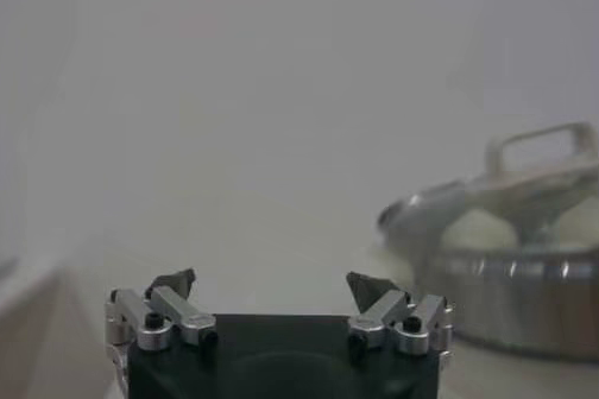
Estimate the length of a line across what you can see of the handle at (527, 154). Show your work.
Actual span ≈ 18.7 cm
Endpoints: (486, 162), (597, 141)
Span in pixels = √((597 − 486)² + (162 − 141)²) = 113 px
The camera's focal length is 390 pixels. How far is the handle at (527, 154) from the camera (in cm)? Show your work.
Depth = focal length × actual span / span in pixels = 390 × 18.7 / 113 = 64.5 cm
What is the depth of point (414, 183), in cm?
64.9
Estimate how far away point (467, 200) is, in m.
0.466
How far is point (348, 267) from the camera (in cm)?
66.6
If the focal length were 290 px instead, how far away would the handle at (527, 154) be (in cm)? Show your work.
Depth = focal length × actual span / span in pixels = 290 × 18.7 / 113 = 48.0 cm
